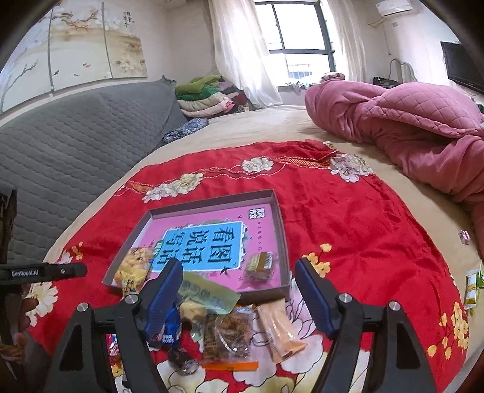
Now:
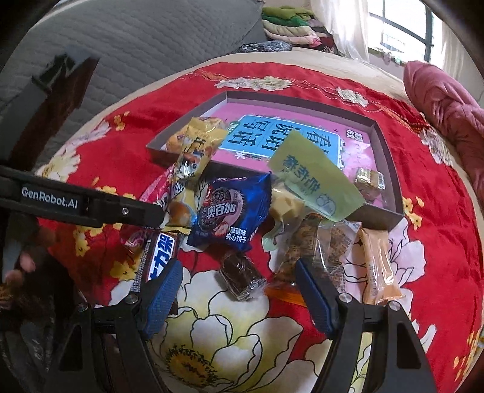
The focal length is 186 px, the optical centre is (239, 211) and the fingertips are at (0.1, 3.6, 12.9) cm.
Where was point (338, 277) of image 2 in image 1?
[241, 351]
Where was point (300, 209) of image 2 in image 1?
[203, 311]
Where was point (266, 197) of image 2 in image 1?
[177, 313]
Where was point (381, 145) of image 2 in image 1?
[277, 215]
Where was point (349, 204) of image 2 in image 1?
[231, 301]
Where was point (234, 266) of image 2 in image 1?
[172, 357]
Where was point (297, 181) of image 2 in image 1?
[196, 294]
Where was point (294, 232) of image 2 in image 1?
[204, 326]
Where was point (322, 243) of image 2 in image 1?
[223, 330]
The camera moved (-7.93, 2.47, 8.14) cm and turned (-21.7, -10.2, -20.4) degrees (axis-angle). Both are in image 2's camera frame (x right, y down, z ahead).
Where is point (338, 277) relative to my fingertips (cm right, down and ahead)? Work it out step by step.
In image 1: (241, 351)
Lens distortion: too large to triangulate
Estimated depth ≈ 11.9 cm
Right of the camera ≈ 7.4 cm
Down from the camera ≈ 4.9 cm
From the fingertips = (right, down, depth) - fingertips = (7.4, 4.9, 11.9) - (0.1, 3.6, 12.9) = (7.3, 1.3, -1.0) cm
Between the fingers? no
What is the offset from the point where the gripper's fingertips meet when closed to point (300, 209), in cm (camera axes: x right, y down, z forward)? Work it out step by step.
In image 1: (203, 311)
Lens distortion: too large to triangulate
Estimated depth ≈ 14.4 cm
Right of the camera = (x - centre x) × depth / focal length = (300 - 239) × 14.4 / 186 = 4.7 cm
Down from the camera = (y - centre y) × depth / focal length = (209 - 211) × 14.4 / 186 = -0.2 cm
From the fingertips = (right, down, depth) - fingertips = (4.7, -0.2, 14.4) - (0.1, 3.6, 12.9) = (4.6, -3.8, 1.5) cm
Between the fingers? no
